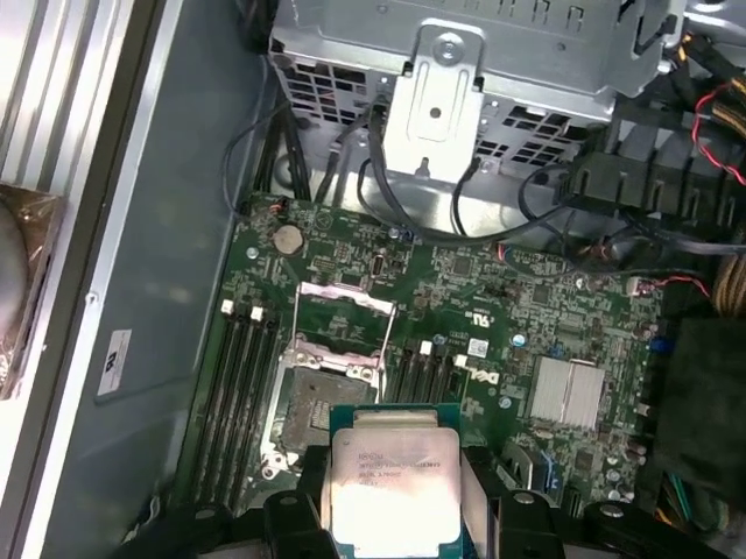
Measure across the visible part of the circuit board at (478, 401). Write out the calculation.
Actual size ≈ 30.3 cm
Edges: (207, 343), (635, 435)
Apparent size = √((635 − 207)² + (435 − 343)²) = 438 px
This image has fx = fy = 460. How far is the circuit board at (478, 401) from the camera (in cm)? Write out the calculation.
Depth = focal length × actual size / apparent size = 460 × 30.3 / 438 = 31.8 cm
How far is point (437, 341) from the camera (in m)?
0.318
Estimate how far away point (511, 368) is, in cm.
32.0
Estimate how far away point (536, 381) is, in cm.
30.9
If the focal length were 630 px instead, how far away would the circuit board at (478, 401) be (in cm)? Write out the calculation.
Depth = focal length × actual size / apparent size = 630 × 30.3 / 438 = 43.6 cm
